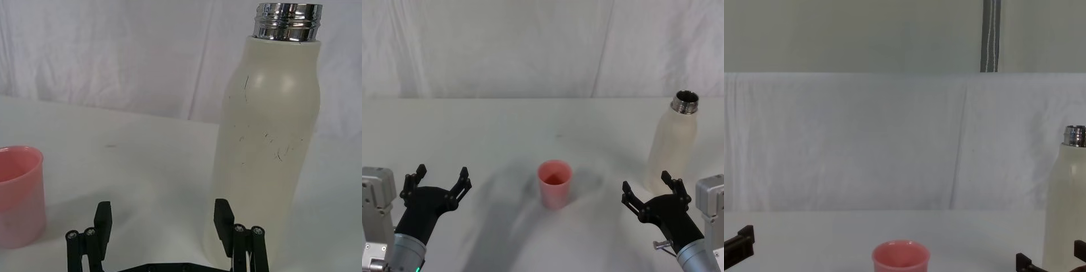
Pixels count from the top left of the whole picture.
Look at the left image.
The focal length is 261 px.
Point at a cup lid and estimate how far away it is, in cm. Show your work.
Position in the image: (287, 22)
Edge pixels: (286, 40), (288, 3)
Span in the image = √((288 − 286)² + (40 − 3)²) = 37 px
True span ≈ 2.2 cm
Depth = focal length × true span / span in the image = 261 × 2.2 / 37 = 15.5 cm
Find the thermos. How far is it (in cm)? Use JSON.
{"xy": [267, 153], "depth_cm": 17.9}
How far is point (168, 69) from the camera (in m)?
0.60
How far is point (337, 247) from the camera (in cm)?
26.5
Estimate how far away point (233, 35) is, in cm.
53.4
